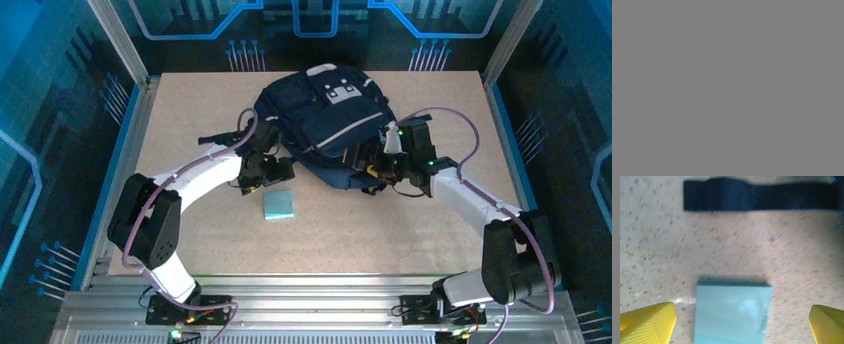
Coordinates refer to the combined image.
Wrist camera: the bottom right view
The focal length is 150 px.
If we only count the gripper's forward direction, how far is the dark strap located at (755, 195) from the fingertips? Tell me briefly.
I'd say 7.9 cm.
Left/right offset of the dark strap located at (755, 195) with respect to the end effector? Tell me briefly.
Estimate: 1.1 cm right.
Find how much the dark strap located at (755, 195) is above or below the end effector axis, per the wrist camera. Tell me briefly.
Offset is 6.3 cm up.
